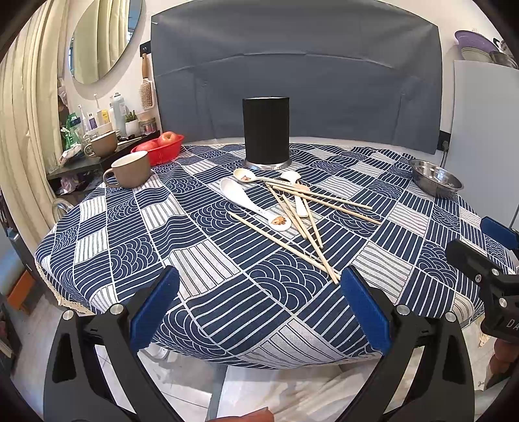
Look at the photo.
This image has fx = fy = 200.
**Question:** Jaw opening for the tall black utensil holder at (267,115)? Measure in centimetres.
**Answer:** 9.9 centimetres

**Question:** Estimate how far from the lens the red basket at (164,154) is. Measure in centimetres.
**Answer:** 51.7 centimetres

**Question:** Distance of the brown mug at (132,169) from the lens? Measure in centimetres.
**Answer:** 37.9 centimetres

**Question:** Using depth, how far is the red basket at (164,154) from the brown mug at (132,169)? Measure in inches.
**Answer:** 6.1 inches

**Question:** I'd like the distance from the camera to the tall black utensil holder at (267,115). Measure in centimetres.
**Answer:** 38.0 centimetres

